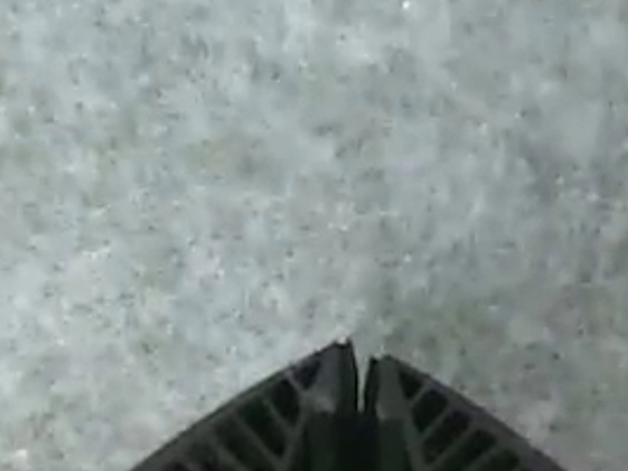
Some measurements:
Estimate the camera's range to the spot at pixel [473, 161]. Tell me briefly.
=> The distance from the camera to the spot at pixel [473, 161] is 5.4 inches.
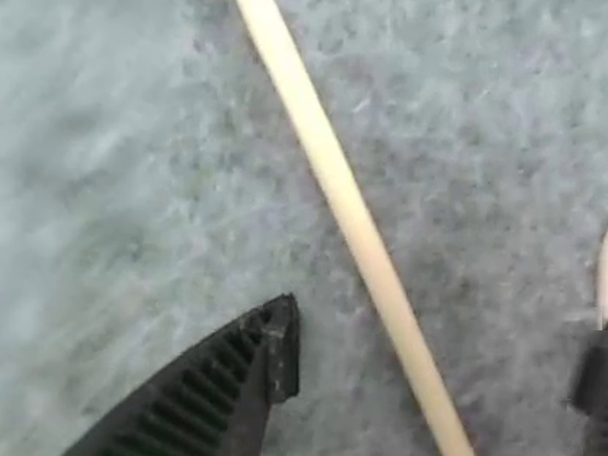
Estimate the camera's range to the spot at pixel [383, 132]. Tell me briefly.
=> The distance from the camera to the spot at pixel [383, 132] is 5.4 inches.
